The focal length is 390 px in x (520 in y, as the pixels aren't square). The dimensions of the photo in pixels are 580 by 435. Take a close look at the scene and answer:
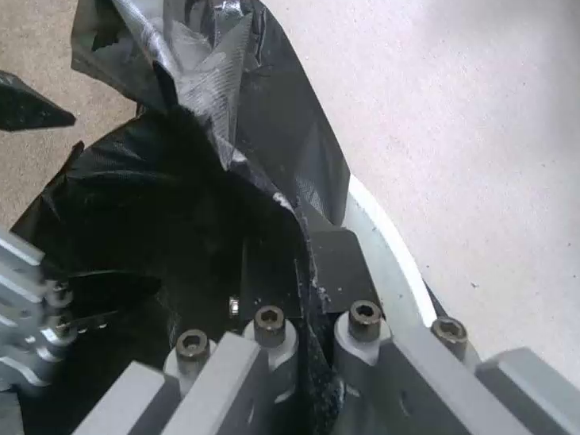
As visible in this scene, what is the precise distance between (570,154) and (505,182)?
6.6cm

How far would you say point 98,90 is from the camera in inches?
22.35

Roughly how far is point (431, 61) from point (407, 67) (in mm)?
32

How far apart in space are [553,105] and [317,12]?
31.1 centimetres

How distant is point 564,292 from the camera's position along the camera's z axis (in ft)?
1.496

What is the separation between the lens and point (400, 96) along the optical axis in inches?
20.54

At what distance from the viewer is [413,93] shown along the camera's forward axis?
19.97 inches

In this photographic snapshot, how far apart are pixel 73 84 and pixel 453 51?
528 mm

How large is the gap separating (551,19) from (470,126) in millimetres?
112

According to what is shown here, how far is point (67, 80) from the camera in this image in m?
0.558

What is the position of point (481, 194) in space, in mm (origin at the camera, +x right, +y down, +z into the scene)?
(232, -21, 488)

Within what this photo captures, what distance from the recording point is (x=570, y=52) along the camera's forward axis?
0.384 m

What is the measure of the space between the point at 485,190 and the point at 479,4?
0.530 feet

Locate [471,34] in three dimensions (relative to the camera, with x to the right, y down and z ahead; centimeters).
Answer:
(19.9, -15.1, 43.9)

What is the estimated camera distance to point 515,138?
442 millimetres

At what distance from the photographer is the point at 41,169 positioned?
493 millimetres

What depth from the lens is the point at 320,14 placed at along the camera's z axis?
1.852ft

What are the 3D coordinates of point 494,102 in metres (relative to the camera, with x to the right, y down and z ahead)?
(0.226, -0.096, 0.445)
